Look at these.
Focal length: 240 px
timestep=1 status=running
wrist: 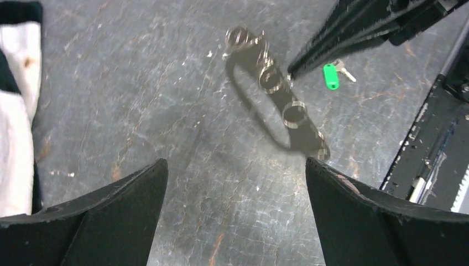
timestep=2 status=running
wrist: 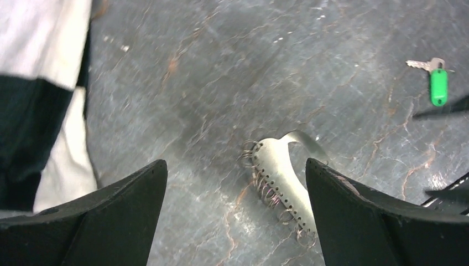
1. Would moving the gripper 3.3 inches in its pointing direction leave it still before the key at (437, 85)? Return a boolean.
True
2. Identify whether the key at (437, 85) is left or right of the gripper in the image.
right
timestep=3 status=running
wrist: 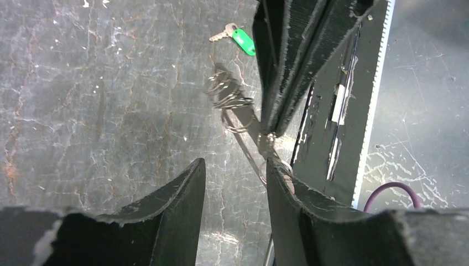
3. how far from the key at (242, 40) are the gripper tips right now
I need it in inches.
11.0
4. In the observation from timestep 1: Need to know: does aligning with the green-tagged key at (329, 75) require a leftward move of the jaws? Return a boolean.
False
